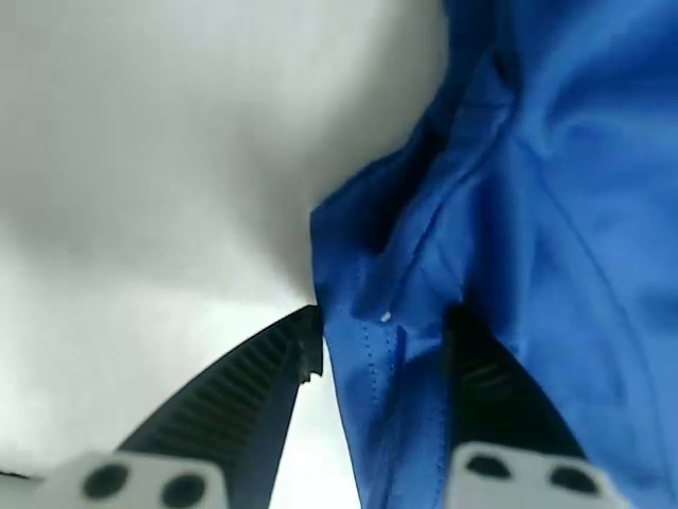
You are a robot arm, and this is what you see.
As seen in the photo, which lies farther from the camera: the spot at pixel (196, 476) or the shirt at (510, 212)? The shirt at (510, 212) lies farther out.
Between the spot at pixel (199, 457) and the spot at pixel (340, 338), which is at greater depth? My answer is the spot at pixel (340, 338).
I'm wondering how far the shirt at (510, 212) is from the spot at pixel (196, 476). I get 3.4 inches.
